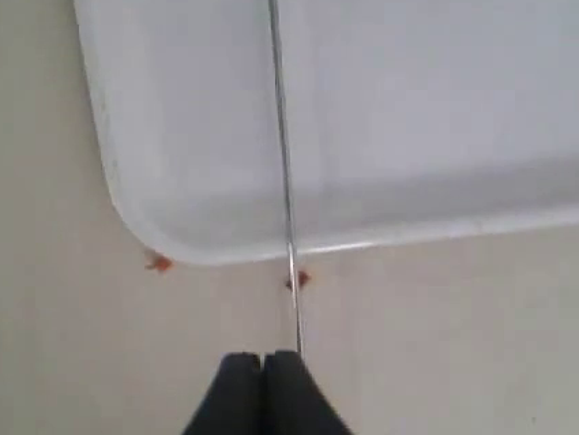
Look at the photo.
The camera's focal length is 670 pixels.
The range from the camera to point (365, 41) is 0.21m.
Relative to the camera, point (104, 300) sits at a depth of 0.22m.
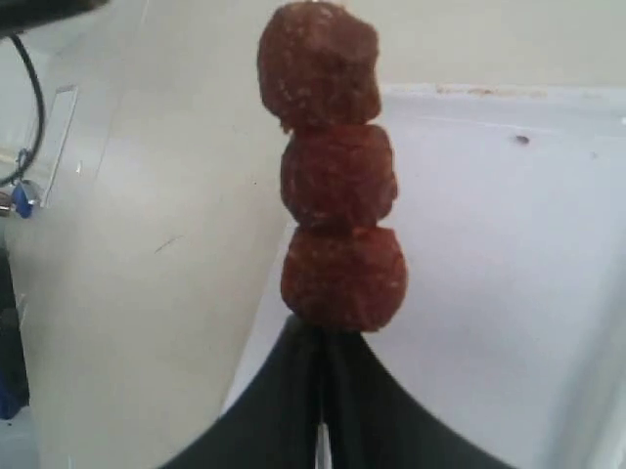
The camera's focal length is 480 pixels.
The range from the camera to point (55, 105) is 1.07m.
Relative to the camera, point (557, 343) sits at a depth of 0.16m.
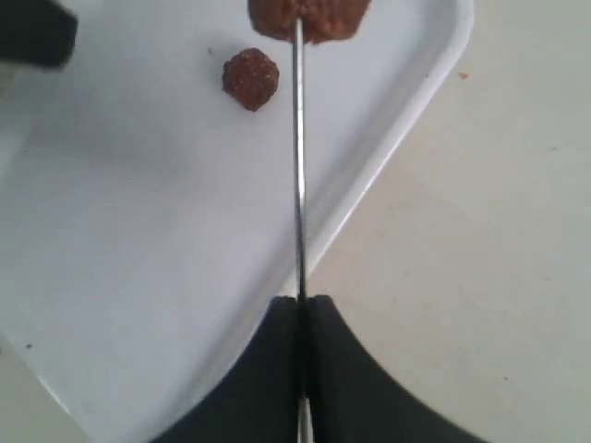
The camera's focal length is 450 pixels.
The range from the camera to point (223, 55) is 0.21m.
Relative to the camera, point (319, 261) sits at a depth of 0.18m.
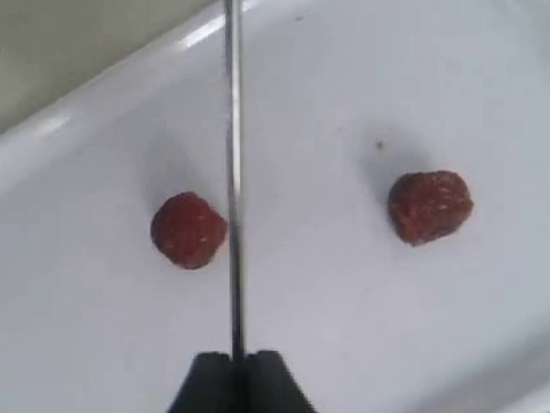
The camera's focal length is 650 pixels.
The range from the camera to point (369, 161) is 0.23m.
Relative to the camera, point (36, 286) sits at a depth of 0.24m.
